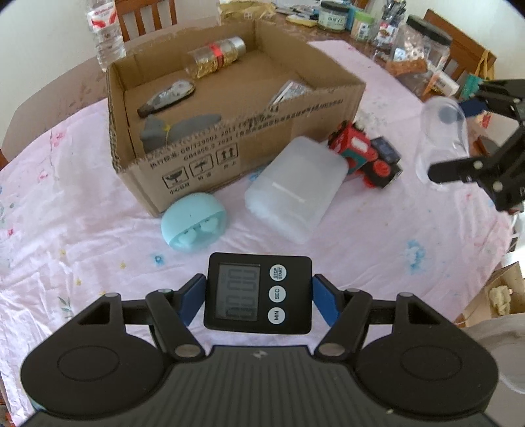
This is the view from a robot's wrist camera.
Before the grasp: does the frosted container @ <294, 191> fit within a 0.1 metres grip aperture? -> Yes
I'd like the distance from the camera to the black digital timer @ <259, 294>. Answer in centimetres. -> 14.3 centimetres
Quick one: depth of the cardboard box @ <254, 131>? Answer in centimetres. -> 19.2 centimetres
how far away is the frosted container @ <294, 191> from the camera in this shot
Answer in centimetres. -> 19.1 centimetres
